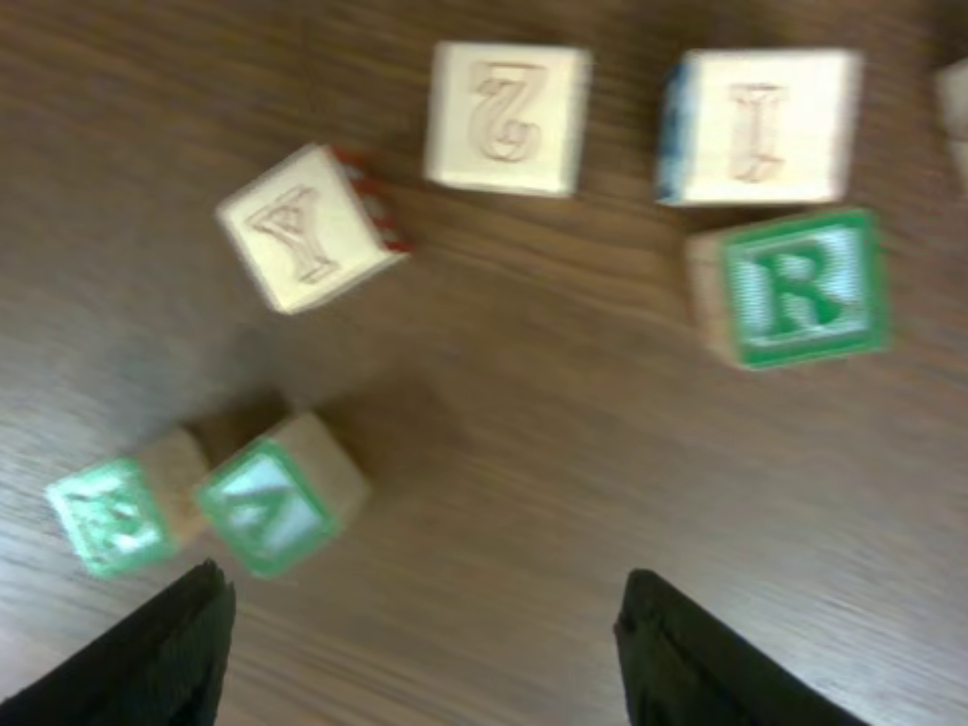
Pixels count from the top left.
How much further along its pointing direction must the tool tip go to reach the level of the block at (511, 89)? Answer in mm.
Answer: 82 millimeters
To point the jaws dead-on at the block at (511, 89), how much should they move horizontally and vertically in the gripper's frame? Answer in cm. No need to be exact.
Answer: 2 centimeters right, then 7 centimeters up
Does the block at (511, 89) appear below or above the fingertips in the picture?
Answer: above
